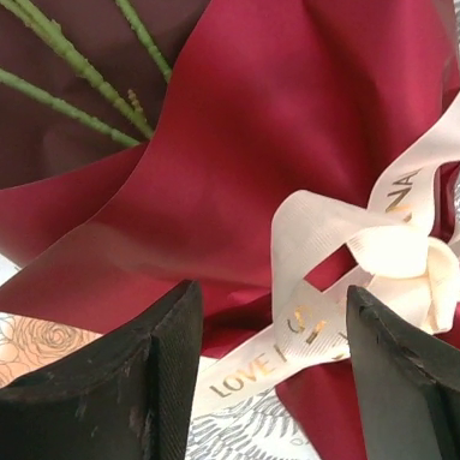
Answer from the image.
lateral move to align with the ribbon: Right: 2 in
